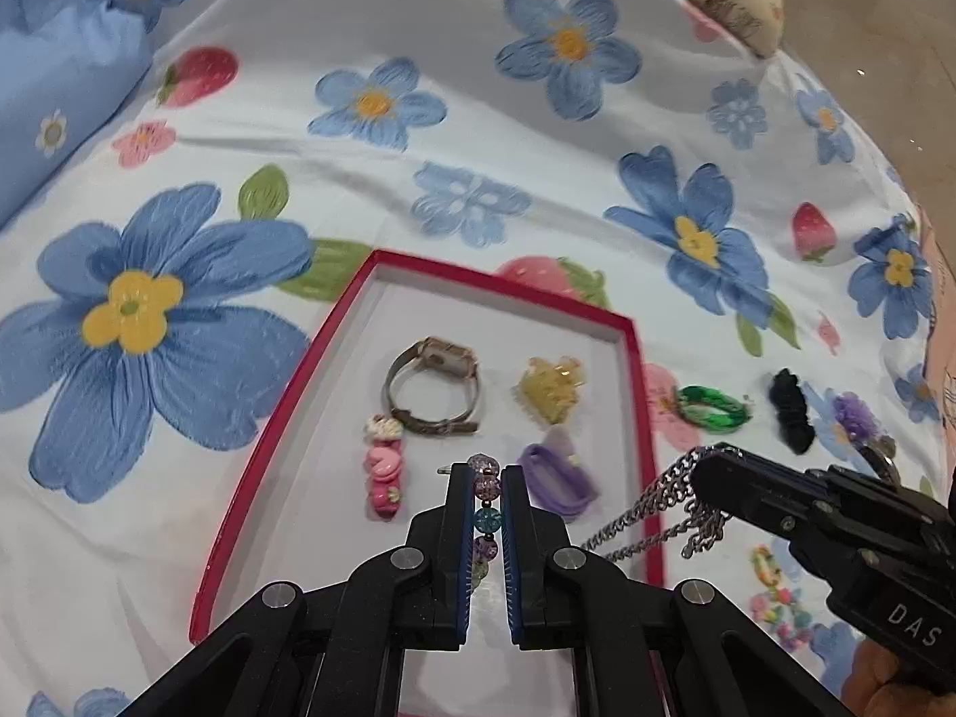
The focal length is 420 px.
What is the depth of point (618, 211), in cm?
44.5
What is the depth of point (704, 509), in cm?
14.0
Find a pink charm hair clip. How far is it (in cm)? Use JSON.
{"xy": [385, 432], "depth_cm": 22.5}
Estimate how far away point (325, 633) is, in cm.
6.2
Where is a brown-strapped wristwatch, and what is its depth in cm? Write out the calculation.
Position in the image: (438, 355)
Opposite edges: (384, 386), (480, 386)
Apparent span = 480 - 384 = 96 px
True span ≈ 6.1 cm
Distance = focal length * true span / apparent span = 420 * 6.1 / 96 = 26.7 cm
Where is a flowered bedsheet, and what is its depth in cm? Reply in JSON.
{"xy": [490, 98], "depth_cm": 39.4}
